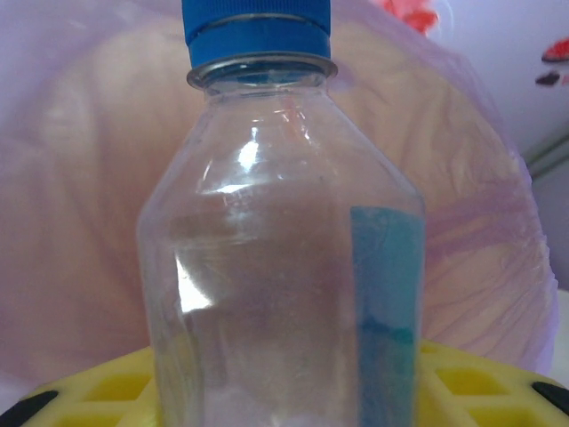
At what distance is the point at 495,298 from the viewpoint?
17.4cm

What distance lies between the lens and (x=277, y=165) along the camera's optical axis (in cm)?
6.3

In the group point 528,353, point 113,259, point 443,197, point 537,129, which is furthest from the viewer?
point 537,129

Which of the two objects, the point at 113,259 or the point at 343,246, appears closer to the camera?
the point at 343,246

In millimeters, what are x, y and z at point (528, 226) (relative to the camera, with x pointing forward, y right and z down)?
(170, 120, 6)

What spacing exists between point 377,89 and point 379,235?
0.619 ft

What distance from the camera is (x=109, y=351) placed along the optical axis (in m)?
0.251

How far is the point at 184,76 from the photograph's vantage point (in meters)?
0.222

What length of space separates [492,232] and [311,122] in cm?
16.5

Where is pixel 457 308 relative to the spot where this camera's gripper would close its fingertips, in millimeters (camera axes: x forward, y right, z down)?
(105, 96, 18)

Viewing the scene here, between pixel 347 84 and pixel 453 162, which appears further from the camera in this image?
pixel 347 84

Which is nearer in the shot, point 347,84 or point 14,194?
point 14,194

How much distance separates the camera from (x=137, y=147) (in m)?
0.244

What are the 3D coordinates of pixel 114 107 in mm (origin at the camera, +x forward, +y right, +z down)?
(203, -102, -63)

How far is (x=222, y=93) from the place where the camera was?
7.2 centimetres

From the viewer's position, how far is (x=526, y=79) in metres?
0.365

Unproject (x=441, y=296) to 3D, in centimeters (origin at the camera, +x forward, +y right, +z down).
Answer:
(21.5, 9.7, 5.2)

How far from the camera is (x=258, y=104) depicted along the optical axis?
70mm

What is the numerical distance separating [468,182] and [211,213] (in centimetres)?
19.3

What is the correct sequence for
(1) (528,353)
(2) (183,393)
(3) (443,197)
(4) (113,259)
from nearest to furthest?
1. (2) (183,393)
2. (1) (528,353)
3. (3) (443,197)
4. (4) (113,259)

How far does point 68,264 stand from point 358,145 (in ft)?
0.684

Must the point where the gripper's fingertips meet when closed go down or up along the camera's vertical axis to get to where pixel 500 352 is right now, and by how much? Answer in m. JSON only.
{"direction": "down", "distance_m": 0.025}

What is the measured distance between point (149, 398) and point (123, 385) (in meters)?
0.013

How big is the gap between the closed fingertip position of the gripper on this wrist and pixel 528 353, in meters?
0.113

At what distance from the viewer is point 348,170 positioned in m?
0.065

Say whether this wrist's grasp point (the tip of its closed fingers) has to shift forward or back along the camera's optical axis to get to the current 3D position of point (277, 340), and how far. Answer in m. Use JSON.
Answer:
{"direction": "back", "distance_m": 0.035}
